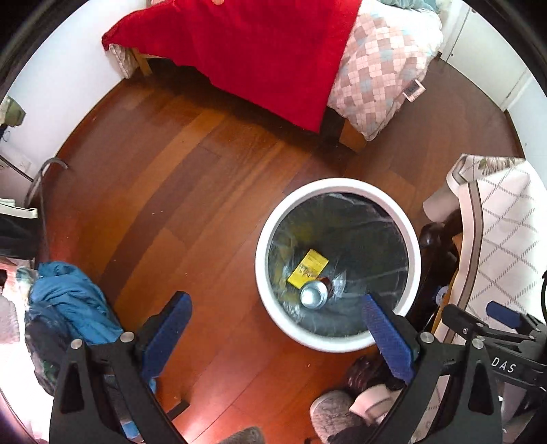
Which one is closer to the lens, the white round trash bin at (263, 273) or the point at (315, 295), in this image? the white round trash bin
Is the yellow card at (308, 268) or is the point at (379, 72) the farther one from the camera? the yellow card
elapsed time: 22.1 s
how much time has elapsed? 22.1 s have elapsed.
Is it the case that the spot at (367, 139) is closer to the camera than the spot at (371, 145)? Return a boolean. true
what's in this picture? A robot gripper's view of a bedroom floor with a round white bin near a bed draped in red.
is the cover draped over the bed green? no, it's red
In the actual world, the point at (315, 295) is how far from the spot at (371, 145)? 56.0 cm
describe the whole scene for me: A wrist camera looks down at a bedroom with a reddish-brown wood floor. A round white bin with a dark liner sits in the middle, holding a small yellow item and a small bottle-like object. A bed with a red cover is at the top, with blue fabric on the left and a white quilted cover on the right.
